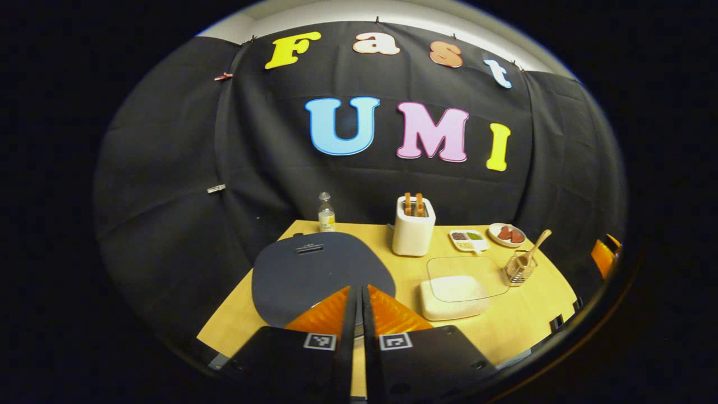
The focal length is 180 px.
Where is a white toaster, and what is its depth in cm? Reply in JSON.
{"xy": [414, 228], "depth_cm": 53.3}
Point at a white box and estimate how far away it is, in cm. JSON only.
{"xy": [456, 297], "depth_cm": 34.4}
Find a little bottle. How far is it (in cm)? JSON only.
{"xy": [325, 212], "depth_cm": 69.0}
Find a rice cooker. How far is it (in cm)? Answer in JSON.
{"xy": [320, 276], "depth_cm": 26.1}
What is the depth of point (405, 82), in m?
0.619
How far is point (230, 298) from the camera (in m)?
0.329
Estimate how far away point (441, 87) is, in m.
0.605
